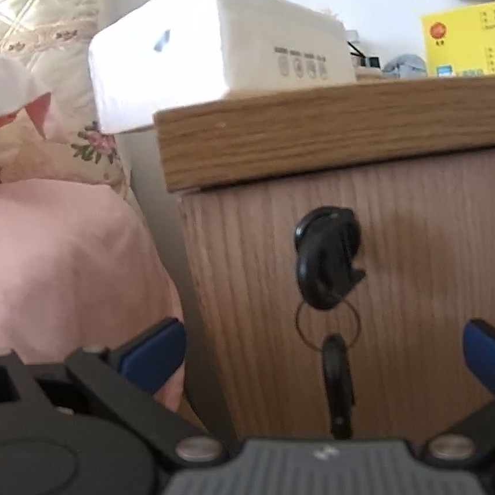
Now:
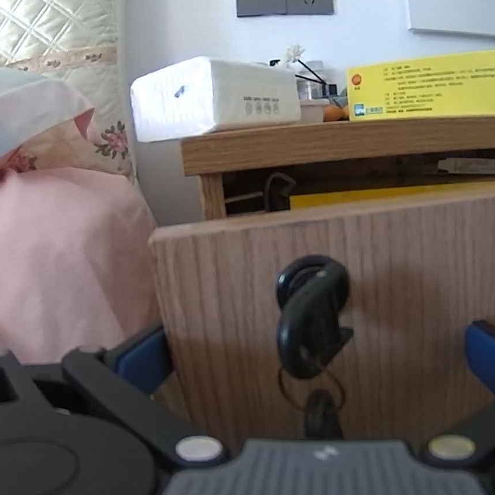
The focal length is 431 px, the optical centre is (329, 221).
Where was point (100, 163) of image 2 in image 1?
[81, 170]
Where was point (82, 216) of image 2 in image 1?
[14, 263]
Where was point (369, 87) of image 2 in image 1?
[460, 41]
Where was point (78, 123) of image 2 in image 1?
[32, 115]
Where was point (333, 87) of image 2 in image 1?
[374, 60]
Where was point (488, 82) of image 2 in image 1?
out of view
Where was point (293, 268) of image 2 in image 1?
moved
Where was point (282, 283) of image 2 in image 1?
moved
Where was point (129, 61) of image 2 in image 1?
hidden
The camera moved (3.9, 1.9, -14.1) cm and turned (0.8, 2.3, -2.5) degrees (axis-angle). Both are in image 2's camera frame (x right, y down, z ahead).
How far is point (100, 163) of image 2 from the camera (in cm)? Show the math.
In image 1: (81, 170)
Lens distortion: too large to triangulate
Depth ~ 53.4 cm
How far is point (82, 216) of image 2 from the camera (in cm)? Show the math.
In image 1: (14, 263)
Lens distortion: too large to triangulate
Depth ~ 29.4 cm
